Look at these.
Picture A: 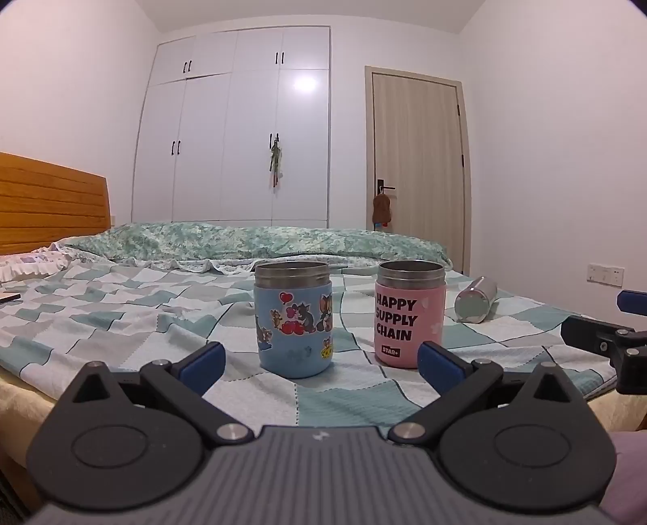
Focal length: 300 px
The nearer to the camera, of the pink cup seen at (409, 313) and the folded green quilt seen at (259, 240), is the pink cup.
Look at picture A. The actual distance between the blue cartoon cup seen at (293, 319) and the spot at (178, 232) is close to 1177mm.
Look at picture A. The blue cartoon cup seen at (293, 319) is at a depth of 276mm.
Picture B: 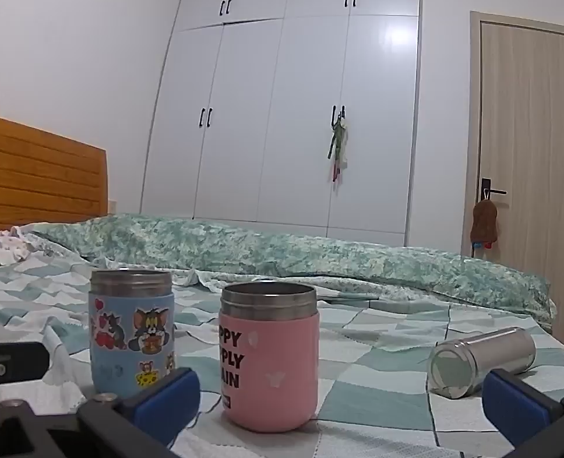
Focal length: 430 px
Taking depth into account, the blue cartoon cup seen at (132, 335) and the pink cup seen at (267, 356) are 118mm apart.
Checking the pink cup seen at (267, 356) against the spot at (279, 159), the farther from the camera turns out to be the spot at (279, 159).
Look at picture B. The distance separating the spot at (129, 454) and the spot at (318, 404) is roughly 331mm.
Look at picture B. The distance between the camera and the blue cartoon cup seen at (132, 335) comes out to 336mm.
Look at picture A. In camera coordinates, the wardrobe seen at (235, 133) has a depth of 2171mm.
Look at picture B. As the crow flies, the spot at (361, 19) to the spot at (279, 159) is 993mm.
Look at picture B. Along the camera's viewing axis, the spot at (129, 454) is 66mm out.
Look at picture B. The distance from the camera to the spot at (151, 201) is 2745mm.
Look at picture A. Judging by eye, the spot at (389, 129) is 2214mm from the camera.
